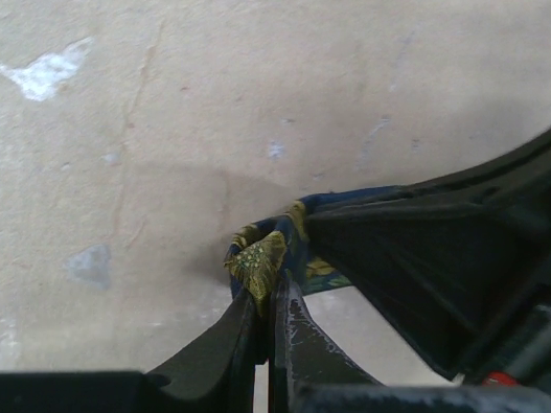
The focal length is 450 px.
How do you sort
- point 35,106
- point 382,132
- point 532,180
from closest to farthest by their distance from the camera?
point 532,180 → point 35,106 → point 382,132

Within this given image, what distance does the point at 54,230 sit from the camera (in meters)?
0.165

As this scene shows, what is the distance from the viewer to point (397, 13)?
0.651 feet

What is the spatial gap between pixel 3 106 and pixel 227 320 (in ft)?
0.359

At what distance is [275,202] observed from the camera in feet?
0.629

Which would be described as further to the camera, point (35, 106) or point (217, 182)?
point (217, 182)

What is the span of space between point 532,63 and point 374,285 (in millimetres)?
155

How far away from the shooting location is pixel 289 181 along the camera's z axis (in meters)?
0.193

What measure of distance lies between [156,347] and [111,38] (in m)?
0.119

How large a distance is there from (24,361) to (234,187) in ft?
0.332

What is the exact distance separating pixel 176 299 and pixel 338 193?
3.24 inches

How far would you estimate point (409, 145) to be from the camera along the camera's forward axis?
0.210m

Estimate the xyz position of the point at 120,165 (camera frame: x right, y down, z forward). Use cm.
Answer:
(-5.7, -1.5, 16.9)

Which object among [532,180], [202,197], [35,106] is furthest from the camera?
[202,197]

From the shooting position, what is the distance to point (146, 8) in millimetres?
165

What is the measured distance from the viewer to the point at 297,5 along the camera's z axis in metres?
0.183

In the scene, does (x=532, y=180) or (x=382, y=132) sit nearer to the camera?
(x=532, y=180)

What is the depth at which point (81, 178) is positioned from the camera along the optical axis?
165mm

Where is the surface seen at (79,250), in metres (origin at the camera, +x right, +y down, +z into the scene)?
(-0.072, 0.016, 0.169)

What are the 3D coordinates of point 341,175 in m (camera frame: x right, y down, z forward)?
(0.030, -0.014, 0.200)

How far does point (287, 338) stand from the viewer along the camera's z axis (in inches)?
3.81

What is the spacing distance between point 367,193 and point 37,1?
0.143 metres

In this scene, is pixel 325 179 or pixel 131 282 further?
pixel 325 179
